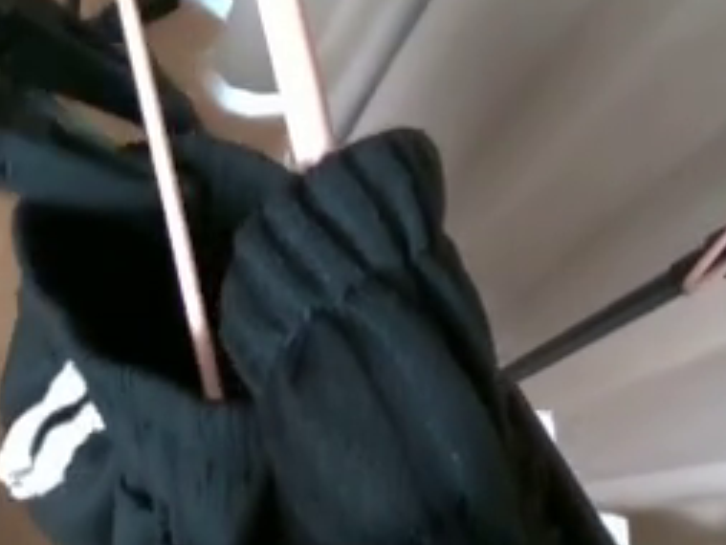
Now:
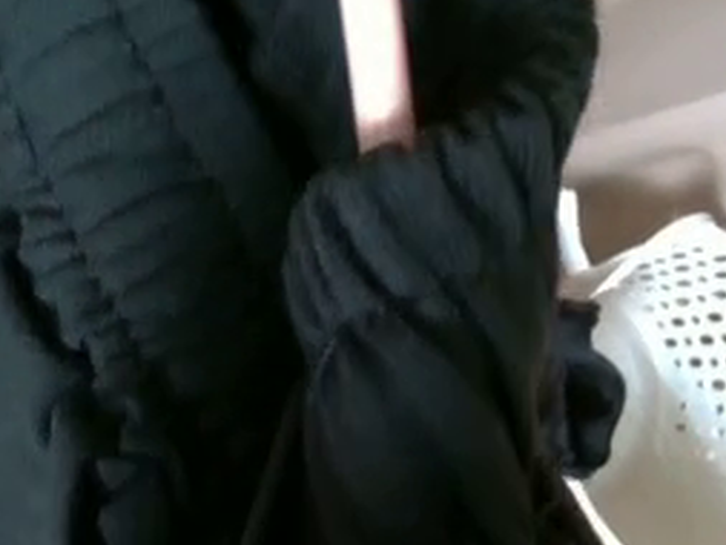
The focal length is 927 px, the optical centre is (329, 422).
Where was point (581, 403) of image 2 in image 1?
out of view
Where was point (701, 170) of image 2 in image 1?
out of view
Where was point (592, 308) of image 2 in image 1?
out of view
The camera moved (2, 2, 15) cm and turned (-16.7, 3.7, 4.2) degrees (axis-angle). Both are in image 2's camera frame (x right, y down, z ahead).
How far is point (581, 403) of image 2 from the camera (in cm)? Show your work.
Same point in image 1: out of view, so can't triangulate
Depth ~ 95.0 cm
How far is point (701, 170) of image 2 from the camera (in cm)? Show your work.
Same point in image 1: out of view, so can't triangulate
Depth ~ 100.4 cm
